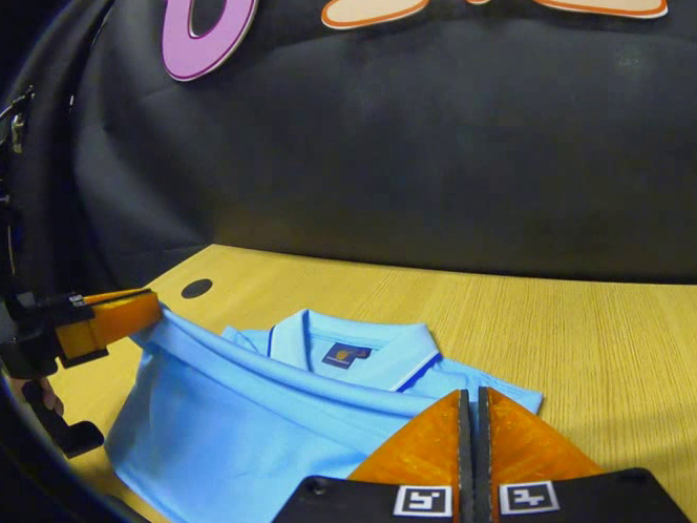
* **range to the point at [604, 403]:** 18 cm
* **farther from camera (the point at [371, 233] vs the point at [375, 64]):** the point at [371, 233]
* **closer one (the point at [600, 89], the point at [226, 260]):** the point at [600, 89]
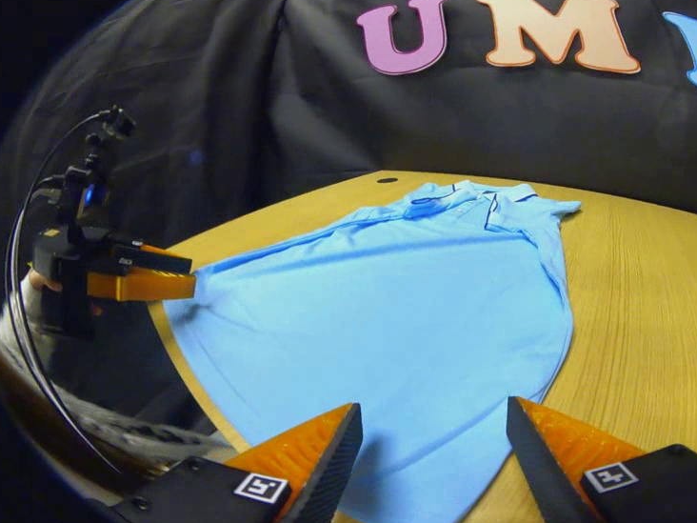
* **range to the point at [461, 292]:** 27 cm
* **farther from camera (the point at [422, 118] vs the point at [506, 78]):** the point at [422, 118]
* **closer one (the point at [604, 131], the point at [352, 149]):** the point at [604, 131]
